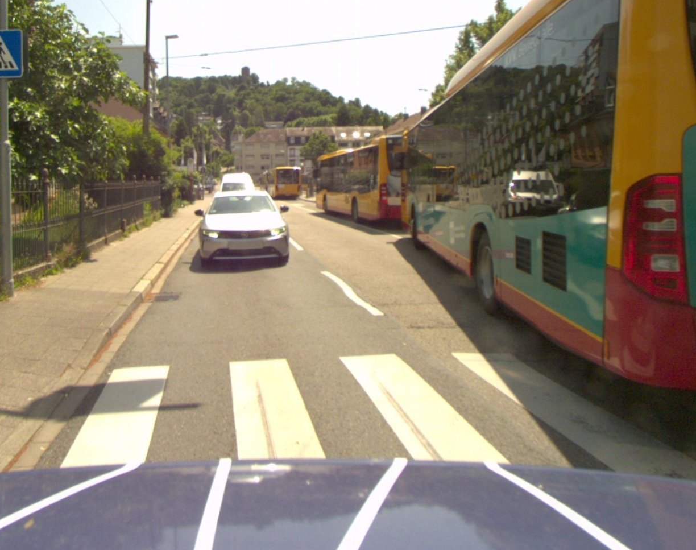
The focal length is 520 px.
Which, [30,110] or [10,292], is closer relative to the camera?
[10,292]

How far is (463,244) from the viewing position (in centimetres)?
721

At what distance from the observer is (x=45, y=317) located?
5.81 meters

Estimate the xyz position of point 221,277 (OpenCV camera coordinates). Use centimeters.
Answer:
(-239, 6, 926)

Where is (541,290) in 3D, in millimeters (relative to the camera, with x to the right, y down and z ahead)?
(1380, 86, 4497)

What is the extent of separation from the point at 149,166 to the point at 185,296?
1547 cm

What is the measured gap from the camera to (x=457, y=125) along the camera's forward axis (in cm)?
748

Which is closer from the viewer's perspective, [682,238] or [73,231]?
[682,238]

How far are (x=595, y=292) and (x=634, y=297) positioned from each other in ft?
1.33

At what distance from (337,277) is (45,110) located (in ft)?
20.0

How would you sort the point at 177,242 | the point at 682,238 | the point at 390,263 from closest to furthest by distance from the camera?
the point at 682,238
the point at 390,263
the point at 177,242

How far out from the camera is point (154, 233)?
1579 centimetres

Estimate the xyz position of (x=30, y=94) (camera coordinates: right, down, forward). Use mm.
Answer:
(-5795, -3235, 8054)

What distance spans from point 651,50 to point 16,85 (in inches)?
242

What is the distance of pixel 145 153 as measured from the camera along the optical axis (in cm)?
2098

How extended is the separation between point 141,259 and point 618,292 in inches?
370

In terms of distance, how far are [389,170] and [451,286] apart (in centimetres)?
882

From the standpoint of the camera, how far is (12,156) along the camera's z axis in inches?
305

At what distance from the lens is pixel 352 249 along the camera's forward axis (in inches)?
498

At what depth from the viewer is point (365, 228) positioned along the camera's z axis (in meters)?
17.9

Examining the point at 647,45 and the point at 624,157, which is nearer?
the point at 647,45

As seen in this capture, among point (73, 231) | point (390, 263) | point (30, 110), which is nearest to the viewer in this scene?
point (30, 110)

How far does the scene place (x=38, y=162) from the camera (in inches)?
309
